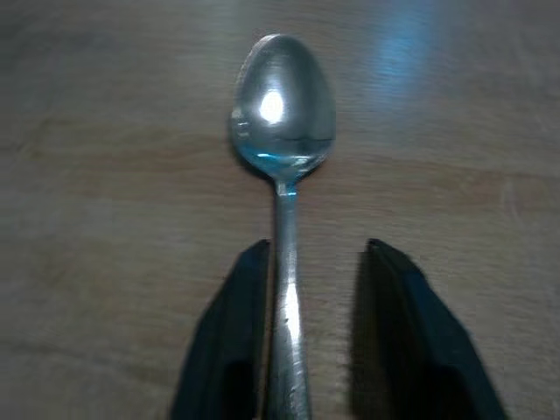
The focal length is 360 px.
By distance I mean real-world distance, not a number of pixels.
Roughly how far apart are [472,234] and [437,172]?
0.078 ft

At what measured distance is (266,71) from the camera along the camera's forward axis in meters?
0.124

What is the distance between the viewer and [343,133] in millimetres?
131

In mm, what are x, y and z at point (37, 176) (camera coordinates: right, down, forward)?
(-81, -10, 119)

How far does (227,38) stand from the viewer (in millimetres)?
159

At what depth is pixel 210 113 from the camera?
136 millimetres

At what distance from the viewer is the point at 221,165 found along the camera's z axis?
0.124 metres

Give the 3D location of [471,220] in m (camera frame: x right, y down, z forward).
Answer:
(0.061, 0.005, 0.112)

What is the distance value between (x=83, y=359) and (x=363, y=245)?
8.2cm

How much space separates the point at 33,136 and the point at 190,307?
8.9 cm

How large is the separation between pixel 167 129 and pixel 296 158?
5.0 centimetres

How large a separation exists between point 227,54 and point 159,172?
0.219 feet

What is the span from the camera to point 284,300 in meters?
0.094

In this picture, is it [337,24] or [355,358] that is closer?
[355,358]

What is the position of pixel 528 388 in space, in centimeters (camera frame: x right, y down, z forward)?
(6.2, 4.5, 8.7)

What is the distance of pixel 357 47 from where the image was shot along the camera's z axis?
158 mm

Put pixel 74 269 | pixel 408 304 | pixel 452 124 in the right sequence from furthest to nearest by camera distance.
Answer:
pixel 452 124, pixel 74 269, pixel 408 304

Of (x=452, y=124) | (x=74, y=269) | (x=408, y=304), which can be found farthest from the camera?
(x=452, y=124)

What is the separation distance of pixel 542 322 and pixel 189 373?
0.093m

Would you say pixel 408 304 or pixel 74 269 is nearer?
pixel 408 304

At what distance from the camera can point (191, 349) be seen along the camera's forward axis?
69mm

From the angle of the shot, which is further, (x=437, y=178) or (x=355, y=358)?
(x=437, y=178)

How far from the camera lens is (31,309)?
96 millimetres
